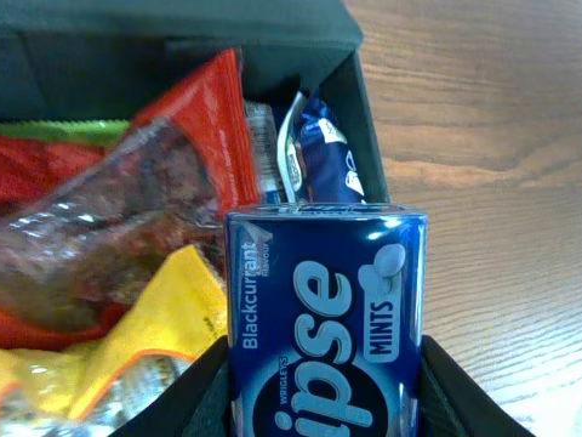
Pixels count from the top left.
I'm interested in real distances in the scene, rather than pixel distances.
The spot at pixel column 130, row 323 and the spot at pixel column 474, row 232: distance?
243 mm
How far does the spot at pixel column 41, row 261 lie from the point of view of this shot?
125 mm
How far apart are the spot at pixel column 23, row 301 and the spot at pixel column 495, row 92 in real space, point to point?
338 mm
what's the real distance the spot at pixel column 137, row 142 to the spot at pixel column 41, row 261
46 mm
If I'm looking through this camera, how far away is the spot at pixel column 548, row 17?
357 mm
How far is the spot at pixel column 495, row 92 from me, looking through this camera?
312 mm
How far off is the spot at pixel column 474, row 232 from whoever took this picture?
283 mm
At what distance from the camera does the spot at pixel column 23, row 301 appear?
127 mm
